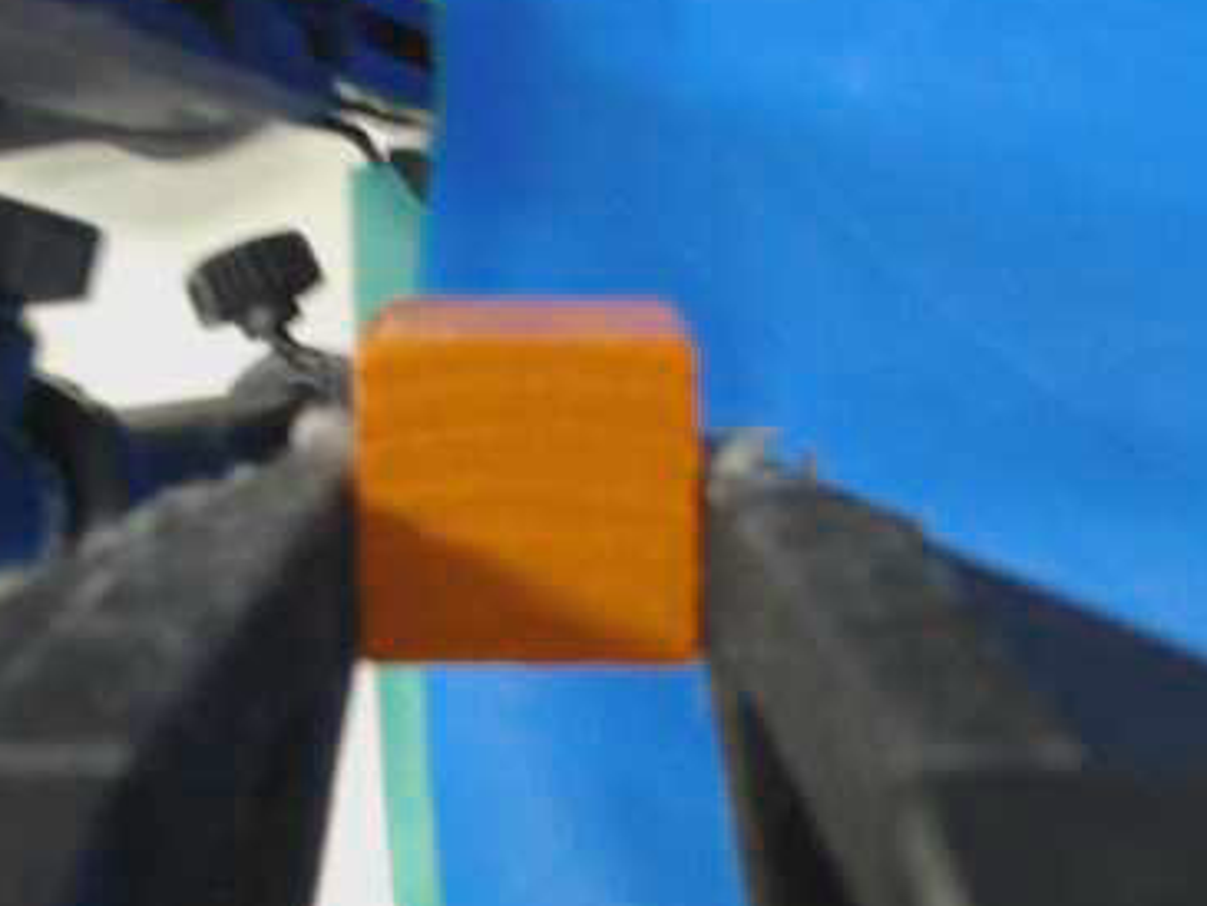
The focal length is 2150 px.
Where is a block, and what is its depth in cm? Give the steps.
Pixel: (527, 484)
Edge pixels: (355, 481), (702, 481)
Size in the image = 702 − 355 = 347 px
Physical size ≈ 2.4 cm
Distance from the camera = focal length × physical size / size in the image = 2150 × 2.4 / 347 = 14.9 cm
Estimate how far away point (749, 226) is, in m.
0.396
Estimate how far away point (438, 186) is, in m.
0.375
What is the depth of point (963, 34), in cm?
38.8
